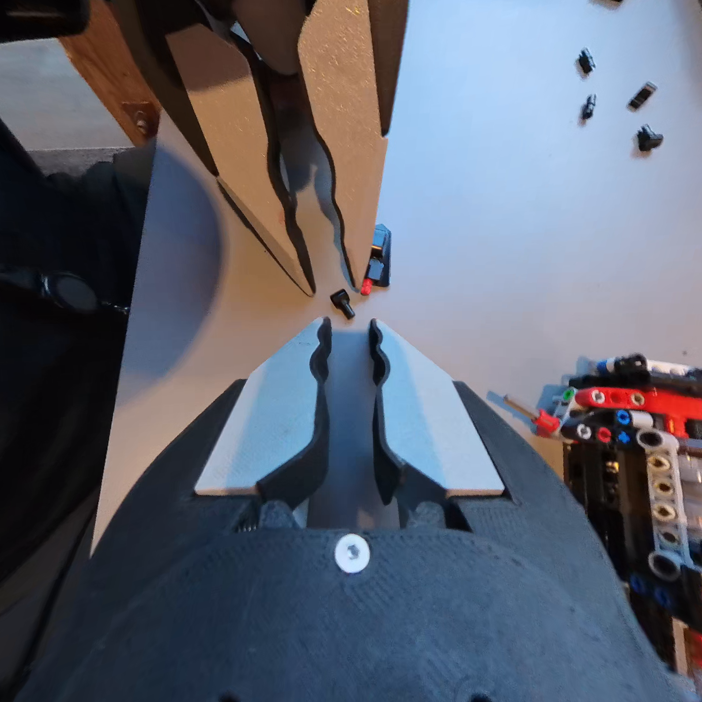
the depth at pixel (474, 476) in cm? Answer: The distance between the camera and pixel (474, 476) comes out to 6.7 cm.
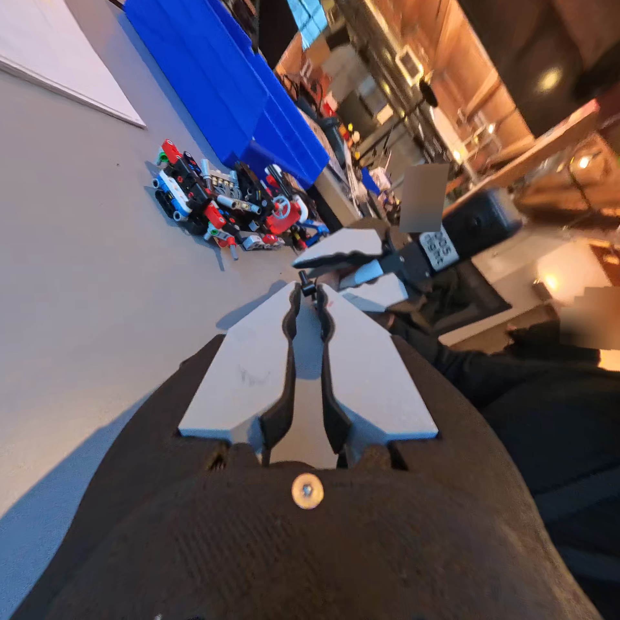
the depth at pixel (489, 351) in cm? Answer: The distance between the camera and pixel (489, 351) comes out to 437.4 cm.
